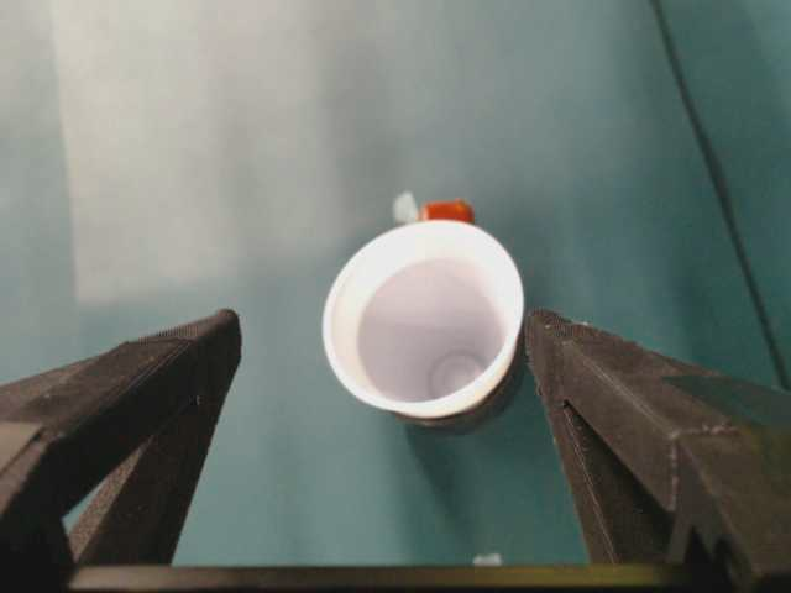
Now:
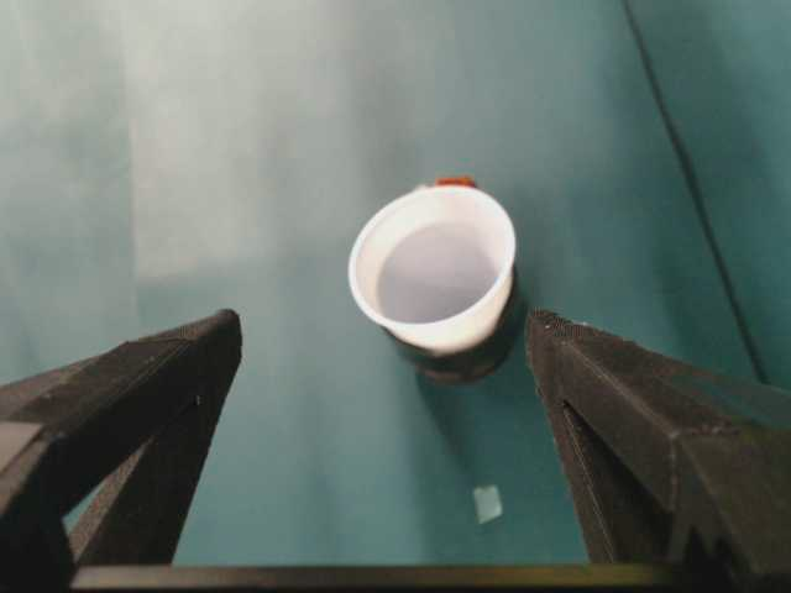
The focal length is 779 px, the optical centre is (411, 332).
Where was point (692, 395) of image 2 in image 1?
on the gripper
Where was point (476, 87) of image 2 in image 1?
[466, 72]
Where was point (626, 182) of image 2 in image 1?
[642, 189]
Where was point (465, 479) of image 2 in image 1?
[463, 544]
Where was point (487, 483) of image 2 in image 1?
[489, 549]
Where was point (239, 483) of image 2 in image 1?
[206, 548]
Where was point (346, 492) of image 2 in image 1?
[328, 558]
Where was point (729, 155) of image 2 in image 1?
[762, 156]
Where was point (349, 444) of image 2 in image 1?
[330, 502]
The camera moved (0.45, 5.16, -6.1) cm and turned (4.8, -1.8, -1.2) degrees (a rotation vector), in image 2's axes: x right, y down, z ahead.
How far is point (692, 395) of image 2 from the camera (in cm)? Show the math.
Match in image 1: it moves with the camera, so can't triangulate
Depth by eye ≈ 7.8 cm
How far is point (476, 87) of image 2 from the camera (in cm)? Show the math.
Match in image 1: (466, 72)
Lens distortion: small
Without the rotation = (466, 72) rotated by (-4.8, 1.8, 1.2) degrees = (494, 144)
Shift in y = 144 - 87 = 57 px
Pixels from centre = 144 - 332 = -188 px
Depth = (focal length × move down - pixels from centre × move ahead) / shift = (779 × 5.16 - (-188) × (-6.1)) / 57 = (4019.64 - 1146.8) / 57 = 2872.84 / 57 = 50.4 cm
